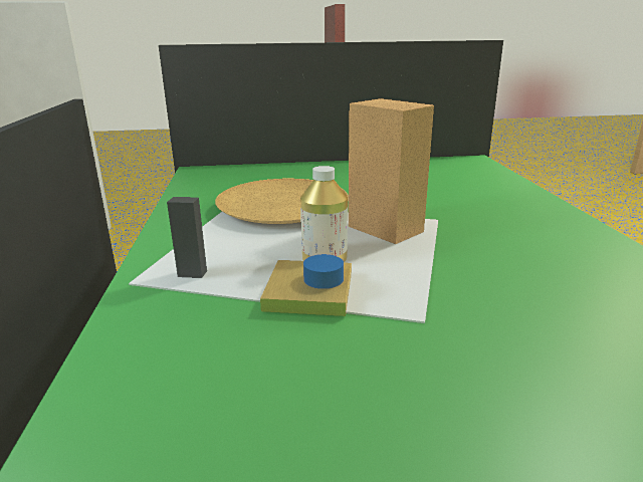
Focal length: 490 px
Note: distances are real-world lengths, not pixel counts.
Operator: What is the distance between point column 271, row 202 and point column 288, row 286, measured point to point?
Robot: Approx. 36.7 cm
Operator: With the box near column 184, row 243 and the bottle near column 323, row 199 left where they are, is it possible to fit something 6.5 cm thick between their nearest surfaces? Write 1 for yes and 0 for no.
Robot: 1
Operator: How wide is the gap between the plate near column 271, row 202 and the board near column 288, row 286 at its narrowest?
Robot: Approx. 14.5 cm
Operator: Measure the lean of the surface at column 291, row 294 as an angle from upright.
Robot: Approx. 89°
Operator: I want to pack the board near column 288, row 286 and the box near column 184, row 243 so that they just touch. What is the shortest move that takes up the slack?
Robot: Approx. 10.0 cm
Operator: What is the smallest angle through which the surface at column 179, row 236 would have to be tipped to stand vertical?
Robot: Approx. 0°
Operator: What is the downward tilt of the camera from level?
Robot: Approx. 23°
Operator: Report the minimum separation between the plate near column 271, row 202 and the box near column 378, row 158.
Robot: Approx. 3.2 cm
